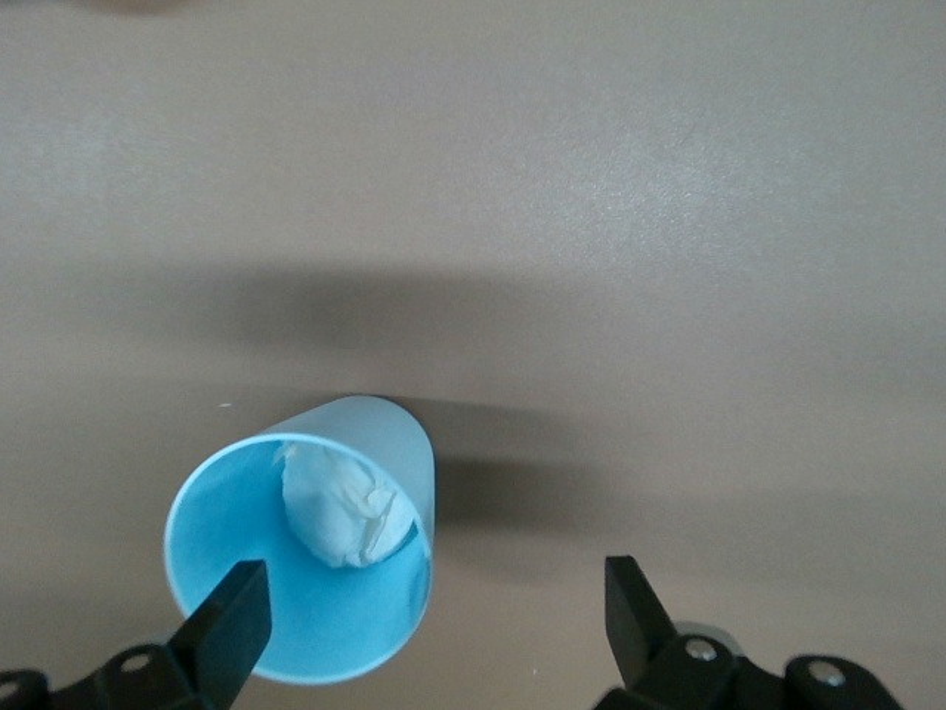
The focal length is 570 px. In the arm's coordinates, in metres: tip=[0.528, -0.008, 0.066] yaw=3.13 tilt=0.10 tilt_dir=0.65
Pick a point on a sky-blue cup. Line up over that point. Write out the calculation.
Sky-blue cup: at (343, 620)
Where the gripper would land: (463, 468)
Error right in the picture: about -0.035 m
Error up in the picture: about -0.030 m
Picture right, in the arm's axes = (cos(yaw), sin(yaw)) = (cos(3.13), sin(3.13)) = (-1.000, 0.012)
Picture up, in the arm's axes = (-sin(yaw), cos(yaw)) = (-0.012, -1.000)
Move = error right * picture right + error up * picture up = -0.035 * (-1.000, 0.012) + (-0.030) * (-0.012, -1.000) = (0.035, 0.030) m
New position = tip + move = (0.528, -0.008) + (0.035, 0.030) = (0.563, 0.022) m
Distance to move = sqrt(0.035^2 + 0.030^2) = 0.046 m
Lined up before the move (within 0.02 m)? 0.046 >= 0.02, so no
